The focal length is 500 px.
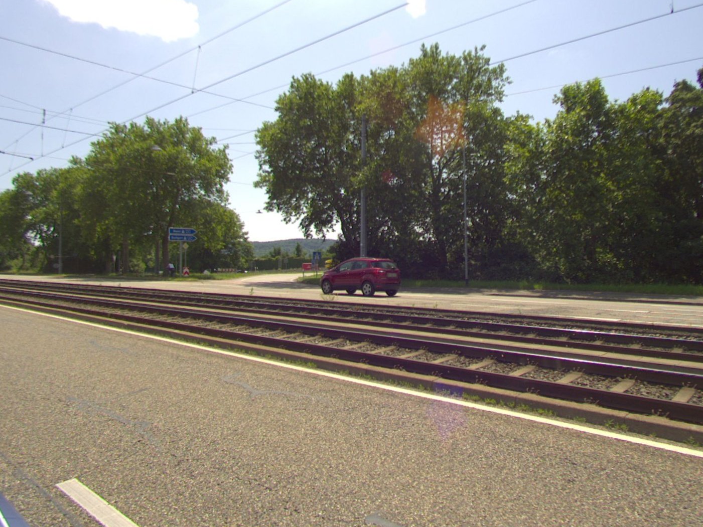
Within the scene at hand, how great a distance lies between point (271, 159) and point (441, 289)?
59.4 ft

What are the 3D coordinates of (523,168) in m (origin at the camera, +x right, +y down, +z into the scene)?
(9.83, -5.28, 27.91)

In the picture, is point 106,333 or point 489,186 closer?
point 106,333

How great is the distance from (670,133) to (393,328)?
22.0m

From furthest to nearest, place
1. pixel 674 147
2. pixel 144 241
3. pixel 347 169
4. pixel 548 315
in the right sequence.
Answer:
pixel 144 241 > pixel 347 169 > pixel 674 147 > pixel 548 315

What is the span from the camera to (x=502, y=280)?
2991cm

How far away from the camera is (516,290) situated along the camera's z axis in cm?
2587

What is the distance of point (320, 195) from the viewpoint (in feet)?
155

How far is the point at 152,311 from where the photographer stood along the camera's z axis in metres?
16.1

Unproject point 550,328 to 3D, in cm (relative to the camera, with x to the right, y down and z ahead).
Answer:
(441, 139, 1083)

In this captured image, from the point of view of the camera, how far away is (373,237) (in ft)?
123

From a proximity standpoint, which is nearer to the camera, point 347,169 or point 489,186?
point 489,186

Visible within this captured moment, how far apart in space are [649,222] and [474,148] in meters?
11.6

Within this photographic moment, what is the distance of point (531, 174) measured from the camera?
26.6m

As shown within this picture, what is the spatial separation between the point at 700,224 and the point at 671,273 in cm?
391

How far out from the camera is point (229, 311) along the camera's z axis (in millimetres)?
15690

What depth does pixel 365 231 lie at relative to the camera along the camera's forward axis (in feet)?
115

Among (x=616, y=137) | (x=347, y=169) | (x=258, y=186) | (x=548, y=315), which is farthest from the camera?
(x=258, y=186)

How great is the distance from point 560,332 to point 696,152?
24147mm

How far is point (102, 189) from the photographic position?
52.2 m

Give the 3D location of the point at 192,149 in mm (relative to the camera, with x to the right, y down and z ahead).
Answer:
(-16758, -11809, 54135)

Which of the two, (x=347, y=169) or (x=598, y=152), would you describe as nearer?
(x=598, y=152)

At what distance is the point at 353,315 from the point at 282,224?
123 feet
